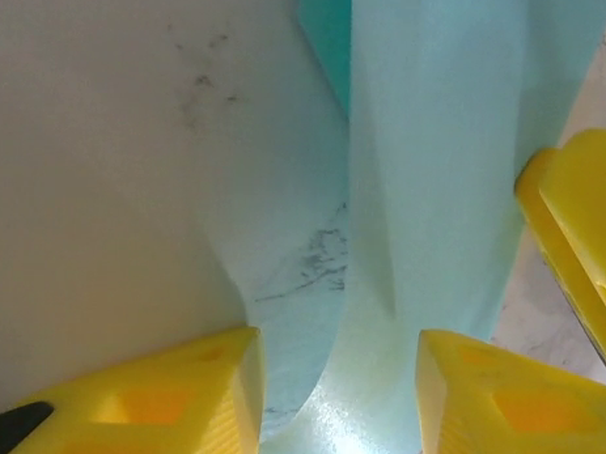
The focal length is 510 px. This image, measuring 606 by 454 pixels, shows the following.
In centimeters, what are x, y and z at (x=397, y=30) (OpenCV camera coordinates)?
(1.6, -3.3, 8.2)

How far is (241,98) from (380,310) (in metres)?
0.063

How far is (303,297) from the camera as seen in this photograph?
9.7cm

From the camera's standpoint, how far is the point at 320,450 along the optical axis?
12.5 centimetres

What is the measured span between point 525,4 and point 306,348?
0.276ft

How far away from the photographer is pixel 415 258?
0.378 feet

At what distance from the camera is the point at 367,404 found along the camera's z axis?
130 millimetres

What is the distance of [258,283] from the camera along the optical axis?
0.088 m

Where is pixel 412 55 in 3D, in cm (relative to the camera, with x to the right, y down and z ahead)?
(1.9, -3.0, 8.7)

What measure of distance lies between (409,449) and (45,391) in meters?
0.119

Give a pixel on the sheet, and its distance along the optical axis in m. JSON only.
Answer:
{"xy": [469, 80], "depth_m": 0.100}

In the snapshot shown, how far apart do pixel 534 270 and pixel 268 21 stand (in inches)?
5.29

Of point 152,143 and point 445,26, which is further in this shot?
point 445,26

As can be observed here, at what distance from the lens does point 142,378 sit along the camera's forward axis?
74mm

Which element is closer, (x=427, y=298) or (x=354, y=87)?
(x=354, y=87)

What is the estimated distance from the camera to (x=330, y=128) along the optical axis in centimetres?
8.3

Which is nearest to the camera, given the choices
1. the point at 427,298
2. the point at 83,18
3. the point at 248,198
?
the point at 83,18

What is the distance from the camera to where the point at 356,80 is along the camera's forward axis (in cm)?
8.2
